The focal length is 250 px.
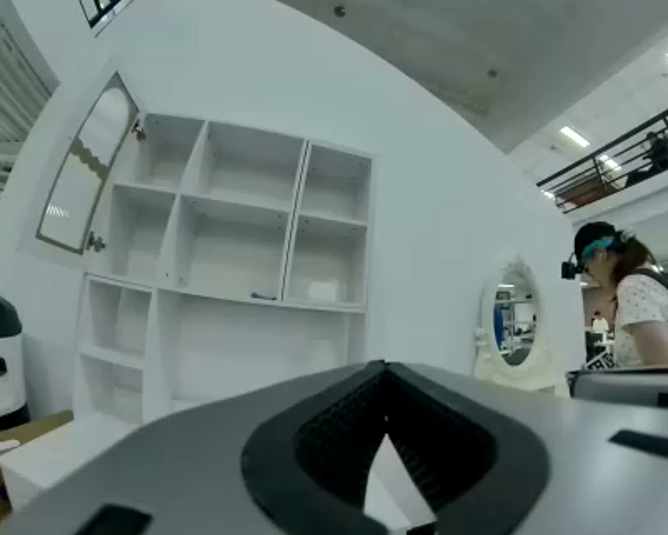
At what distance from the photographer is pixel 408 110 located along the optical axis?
1.418 meters

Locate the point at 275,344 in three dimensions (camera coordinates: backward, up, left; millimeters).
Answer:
(-1077, -325, 250)

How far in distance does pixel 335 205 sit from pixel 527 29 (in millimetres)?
3963

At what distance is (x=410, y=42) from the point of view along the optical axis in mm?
2878

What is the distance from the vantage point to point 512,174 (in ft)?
5.082

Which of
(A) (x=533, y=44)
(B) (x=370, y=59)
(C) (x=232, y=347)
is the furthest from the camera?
(A) (x=533, y=44)

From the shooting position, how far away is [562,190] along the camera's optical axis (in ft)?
10.242

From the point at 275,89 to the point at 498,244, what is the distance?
5.471 ft

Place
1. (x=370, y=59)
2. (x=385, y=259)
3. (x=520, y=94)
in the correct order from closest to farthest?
(x=385, y=259) < (x=370, y=59) < (x=520, y=94)

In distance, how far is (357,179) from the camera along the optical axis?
3.962 ft

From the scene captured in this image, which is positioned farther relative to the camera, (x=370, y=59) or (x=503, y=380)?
(x=370, y=59)

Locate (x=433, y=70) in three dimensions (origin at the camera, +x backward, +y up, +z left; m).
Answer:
(-3.256, 3.341, -1.577)

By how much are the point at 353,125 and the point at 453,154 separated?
70.6 centimetres

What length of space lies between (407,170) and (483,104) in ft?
13.587

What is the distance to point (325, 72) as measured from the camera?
1.331m

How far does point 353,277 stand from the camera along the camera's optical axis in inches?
42.56

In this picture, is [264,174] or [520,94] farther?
[520,94]

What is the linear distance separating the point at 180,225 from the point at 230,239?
0.239 meters

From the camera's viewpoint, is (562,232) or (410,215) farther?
(562,232)

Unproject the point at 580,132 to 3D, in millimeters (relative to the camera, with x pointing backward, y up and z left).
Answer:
(-2974, 2556, -4694)

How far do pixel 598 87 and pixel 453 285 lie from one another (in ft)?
15.191

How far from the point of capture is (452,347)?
1206mm

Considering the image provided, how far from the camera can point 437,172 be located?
1.366 metres
